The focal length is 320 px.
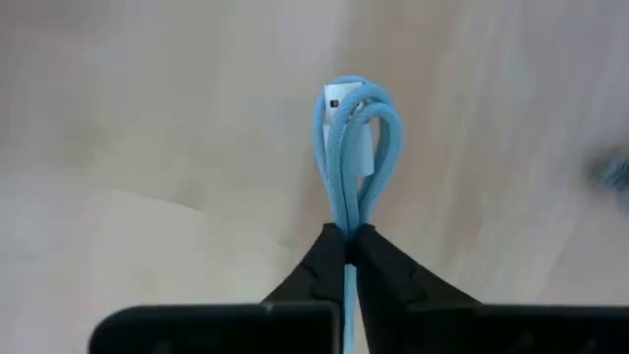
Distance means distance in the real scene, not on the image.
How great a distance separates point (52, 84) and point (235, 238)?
0.353ft

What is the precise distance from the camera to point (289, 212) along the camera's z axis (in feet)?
0.513

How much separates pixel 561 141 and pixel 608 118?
0.022m

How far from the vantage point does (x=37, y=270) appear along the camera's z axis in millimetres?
165

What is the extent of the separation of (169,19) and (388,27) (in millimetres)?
93

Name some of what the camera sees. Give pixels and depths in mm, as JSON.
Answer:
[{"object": "white plug", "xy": [364, 147], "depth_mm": 100}]

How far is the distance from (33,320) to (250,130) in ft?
0.528

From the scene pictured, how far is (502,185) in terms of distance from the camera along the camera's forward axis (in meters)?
0.153

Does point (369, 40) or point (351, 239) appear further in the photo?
point (369, 40)

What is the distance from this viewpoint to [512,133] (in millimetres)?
146

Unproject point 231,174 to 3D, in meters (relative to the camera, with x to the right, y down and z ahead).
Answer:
(-0.041, -0.003, 0.152)

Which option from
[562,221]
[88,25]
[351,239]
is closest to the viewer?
[351,239]

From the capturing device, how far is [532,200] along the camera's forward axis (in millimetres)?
155

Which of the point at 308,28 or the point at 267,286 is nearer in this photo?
the point at 308,28

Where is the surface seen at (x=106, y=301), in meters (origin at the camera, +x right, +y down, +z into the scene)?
(-0.113, 0.065, 0.170)

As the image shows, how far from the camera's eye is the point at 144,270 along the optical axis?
0.540 ft

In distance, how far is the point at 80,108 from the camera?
14.4 centimetres

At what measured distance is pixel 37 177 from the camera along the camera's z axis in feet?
0.499
